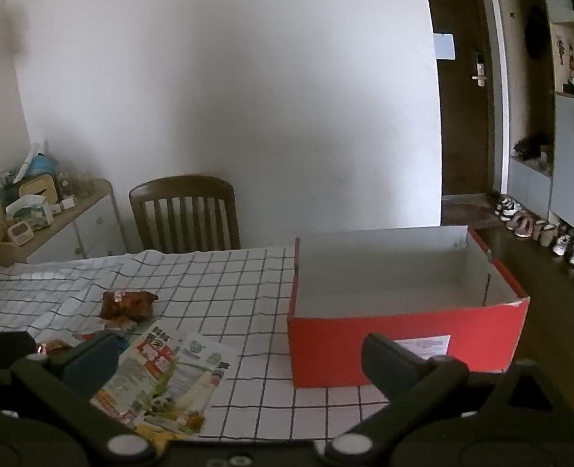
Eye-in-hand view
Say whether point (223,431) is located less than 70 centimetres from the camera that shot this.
yes
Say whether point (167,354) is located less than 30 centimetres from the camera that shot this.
no
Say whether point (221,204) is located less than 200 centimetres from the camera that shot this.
yes
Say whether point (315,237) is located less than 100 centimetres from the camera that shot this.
yes
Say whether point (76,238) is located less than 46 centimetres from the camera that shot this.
no
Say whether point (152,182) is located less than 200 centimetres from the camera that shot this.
yes
